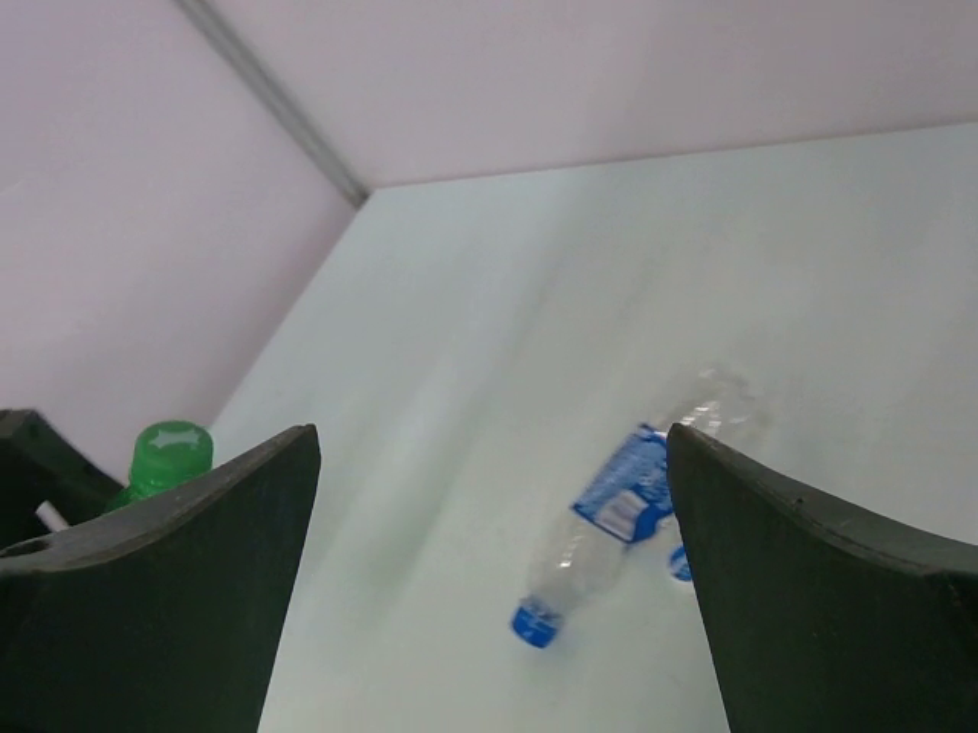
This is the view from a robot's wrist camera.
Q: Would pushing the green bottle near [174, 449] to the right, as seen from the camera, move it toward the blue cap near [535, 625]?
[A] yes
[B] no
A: A
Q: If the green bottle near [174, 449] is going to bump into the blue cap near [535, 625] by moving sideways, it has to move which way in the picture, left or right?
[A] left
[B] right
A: B
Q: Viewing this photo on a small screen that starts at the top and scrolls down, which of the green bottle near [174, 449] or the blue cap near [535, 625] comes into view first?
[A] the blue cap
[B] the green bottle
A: B
